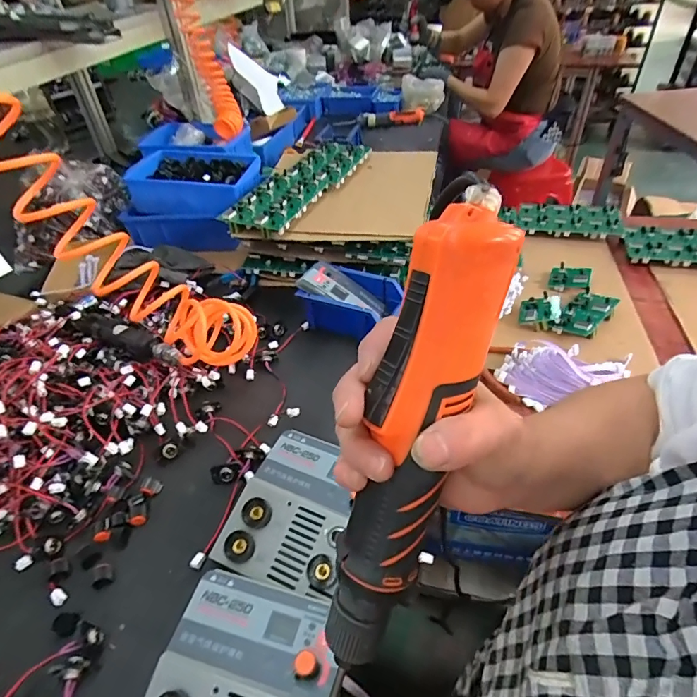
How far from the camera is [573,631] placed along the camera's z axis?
215 mm

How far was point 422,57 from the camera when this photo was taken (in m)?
2.078

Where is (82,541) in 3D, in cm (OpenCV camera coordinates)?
(-29.6, 21.5, 50.6)

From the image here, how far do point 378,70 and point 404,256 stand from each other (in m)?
1.661

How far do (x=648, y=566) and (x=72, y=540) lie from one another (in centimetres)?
55.3

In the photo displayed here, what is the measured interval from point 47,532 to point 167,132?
3.488 feet

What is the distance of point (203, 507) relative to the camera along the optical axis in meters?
0.542

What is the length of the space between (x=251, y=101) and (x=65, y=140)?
659 millimetres

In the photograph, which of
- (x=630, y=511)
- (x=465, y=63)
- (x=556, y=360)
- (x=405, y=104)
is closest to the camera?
(x=630, y=511)

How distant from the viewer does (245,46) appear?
244.6 centimetres

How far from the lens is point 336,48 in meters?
2.352

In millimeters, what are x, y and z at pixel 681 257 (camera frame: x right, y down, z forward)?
(654, -178, 891)

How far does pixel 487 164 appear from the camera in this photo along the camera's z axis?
2.140m

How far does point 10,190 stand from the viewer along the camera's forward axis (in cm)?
96.6

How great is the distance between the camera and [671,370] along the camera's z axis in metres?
0.301

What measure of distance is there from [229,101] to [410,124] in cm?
68.2

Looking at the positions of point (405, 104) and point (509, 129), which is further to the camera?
point (509, 129)

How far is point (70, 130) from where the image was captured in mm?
1686

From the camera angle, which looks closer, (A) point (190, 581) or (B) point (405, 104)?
(A) point (190, 581)

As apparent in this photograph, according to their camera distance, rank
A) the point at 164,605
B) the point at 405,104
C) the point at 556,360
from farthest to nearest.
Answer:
the point at 405,104
the point at 556,360
the point at 164,605

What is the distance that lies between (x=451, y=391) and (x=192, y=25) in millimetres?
1292

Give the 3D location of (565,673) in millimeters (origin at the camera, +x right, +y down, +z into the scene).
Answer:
(100, 150, 210)

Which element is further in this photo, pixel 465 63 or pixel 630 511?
pixel 465 63
